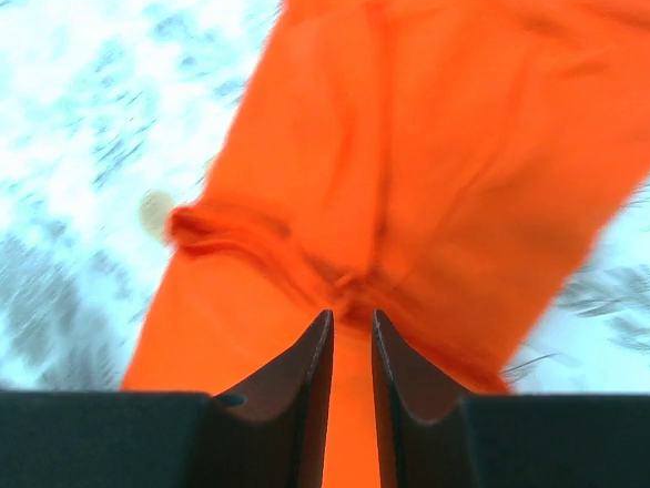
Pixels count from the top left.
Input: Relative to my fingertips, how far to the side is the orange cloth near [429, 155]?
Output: Something like 3.7 centimetres to the right.
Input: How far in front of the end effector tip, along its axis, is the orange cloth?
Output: 9.4 centimetres in the pointing direction.
